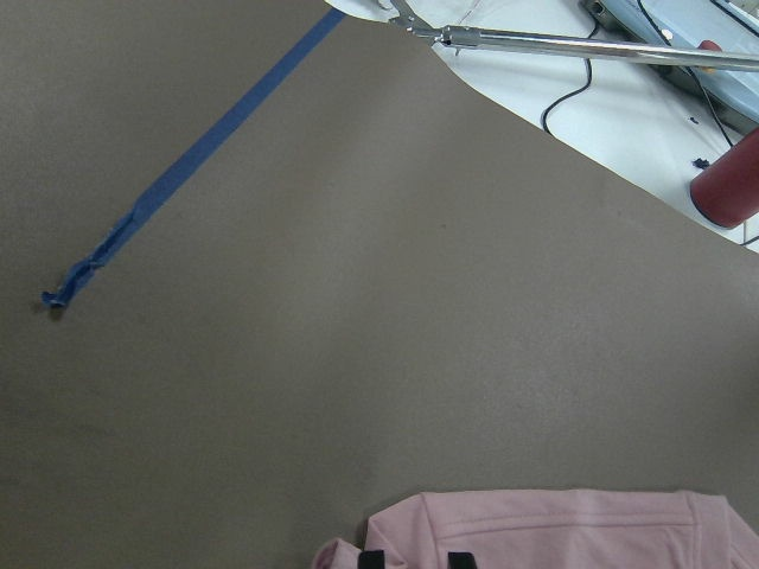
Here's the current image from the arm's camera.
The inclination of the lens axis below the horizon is 55°.
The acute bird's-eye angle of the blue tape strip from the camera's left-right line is 66°.
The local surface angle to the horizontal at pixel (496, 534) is 1°.
